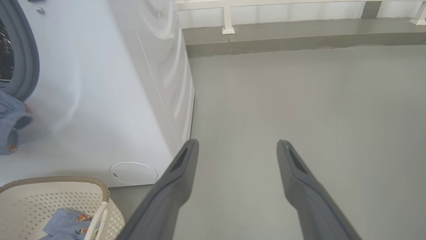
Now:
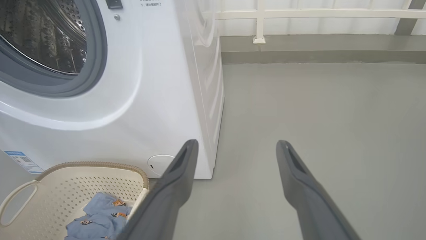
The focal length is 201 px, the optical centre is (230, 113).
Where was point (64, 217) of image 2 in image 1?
[23, 239]
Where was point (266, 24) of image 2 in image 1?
[235, 14]
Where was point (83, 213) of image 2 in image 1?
[44, 233]
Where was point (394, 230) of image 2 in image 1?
[369, 213]
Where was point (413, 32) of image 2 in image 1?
[379, 15]
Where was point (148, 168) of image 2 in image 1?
[111, 178]
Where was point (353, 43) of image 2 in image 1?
[321, 29]
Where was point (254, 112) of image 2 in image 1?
[226, 105]
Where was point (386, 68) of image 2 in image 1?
[354, 51]
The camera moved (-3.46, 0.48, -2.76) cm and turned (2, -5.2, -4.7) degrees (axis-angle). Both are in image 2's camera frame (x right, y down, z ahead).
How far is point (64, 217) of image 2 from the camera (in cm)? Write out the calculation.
Match in image 1: (23, 239)
Lens distortion: too large to triangulate
Depth ≈ 45.8 cm
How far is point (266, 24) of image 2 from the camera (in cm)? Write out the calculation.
Match in image 1: (235, 14)
Lens distortion: small
With the camera's turn undone = (235, 14) rotated by (-2, 5.2, 4.7) degrees = (261, 23)
Parallax in x = 261 - 266 = -5 px, too small to triangulate
Depth ≈ 109.9 cm
